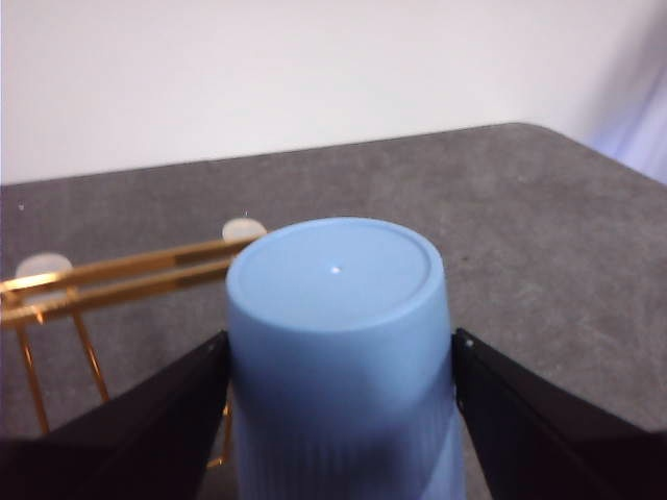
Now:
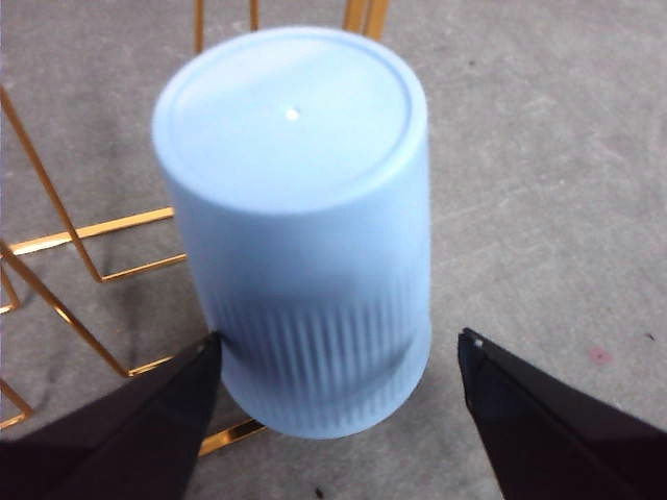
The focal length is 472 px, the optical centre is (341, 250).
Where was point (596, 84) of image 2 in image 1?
[579, 270]
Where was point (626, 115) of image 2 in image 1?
[611, 297]
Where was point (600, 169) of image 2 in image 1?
[593, 352]
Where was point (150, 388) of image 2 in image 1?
on the gripper
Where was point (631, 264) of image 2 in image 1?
hidden
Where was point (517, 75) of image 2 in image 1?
[506, 267]
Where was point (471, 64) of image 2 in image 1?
[465, 259]
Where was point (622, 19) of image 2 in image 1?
[595, 207]
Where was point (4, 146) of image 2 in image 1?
[70, 364]
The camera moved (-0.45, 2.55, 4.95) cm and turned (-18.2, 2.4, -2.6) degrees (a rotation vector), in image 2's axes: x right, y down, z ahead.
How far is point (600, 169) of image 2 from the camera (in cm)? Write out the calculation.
Same point in image 1: (593, 352)
Lens distortion: small
Corrected for the turn = (593, 352) rotated by (18.2, -2.4, 2.6) degrees = (562, 210)
Disparity in y = 210 - 169 = 41 px
Pixels from centre = 210 - 250 = -40 px
Depth = (focal length * move down - pixels from centre * move ahead) / disparity = (472 * 2.55 - (-40) * 4.95) / 41 = (1203.6 - (-198)) / 41 = 1401.6 / 41 = 34.2 cm
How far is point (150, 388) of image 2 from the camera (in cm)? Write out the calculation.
Same point in image 1: it moves with the camera, so can't triangulate
Depth by eye ~ 9.7 cm
